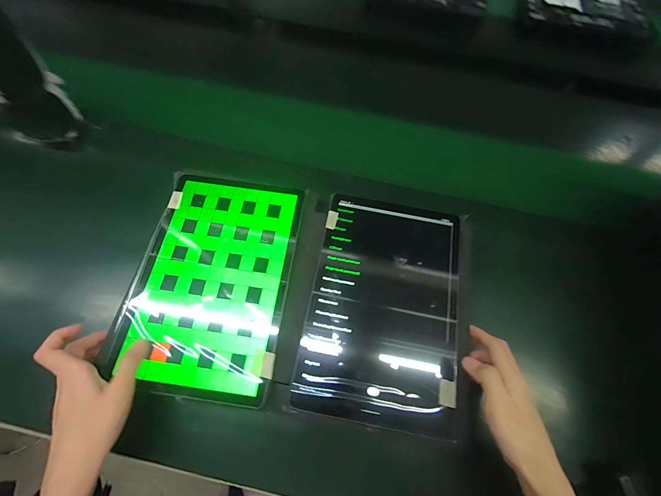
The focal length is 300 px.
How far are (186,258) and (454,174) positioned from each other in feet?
1.58

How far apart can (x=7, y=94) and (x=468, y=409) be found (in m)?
0.66

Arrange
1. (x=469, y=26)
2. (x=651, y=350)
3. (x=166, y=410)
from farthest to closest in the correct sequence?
(x=469, y=26)
(x=651, y=350)
(x=166, y=410)

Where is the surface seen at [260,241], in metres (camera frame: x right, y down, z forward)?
(-0.084, -0.008, 0.359)

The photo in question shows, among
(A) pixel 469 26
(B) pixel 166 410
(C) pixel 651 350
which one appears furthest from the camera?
(A) pixel 469 26

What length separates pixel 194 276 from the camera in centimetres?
34.2

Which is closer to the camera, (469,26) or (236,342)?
(236,342)

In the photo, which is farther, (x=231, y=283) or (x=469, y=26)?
(x=469, y=26)

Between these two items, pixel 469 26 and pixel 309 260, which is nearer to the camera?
pixel 309 260

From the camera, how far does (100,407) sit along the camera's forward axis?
10.26 inches

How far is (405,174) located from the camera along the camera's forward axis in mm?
590

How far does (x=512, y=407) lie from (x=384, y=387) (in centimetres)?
11.4

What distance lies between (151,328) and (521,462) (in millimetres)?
365

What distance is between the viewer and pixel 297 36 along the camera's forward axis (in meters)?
0.60

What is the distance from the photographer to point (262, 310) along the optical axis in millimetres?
331

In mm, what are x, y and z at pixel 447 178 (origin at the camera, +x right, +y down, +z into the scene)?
(224, -134, 571)

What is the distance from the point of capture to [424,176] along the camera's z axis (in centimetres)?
57.9

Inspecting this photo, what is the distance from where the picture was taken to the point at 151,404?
29.7 cm

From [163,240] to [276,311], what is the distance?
0.16 m

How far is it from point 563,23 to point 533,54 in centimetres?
6.9

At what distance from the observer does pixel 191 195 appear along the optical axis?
14.98 inches

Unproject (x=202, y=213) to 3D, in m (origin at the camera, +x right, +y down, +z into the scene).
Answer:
(-0.160, -0.043, 0.371)

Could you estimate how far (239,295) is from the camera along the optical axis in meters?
0.34
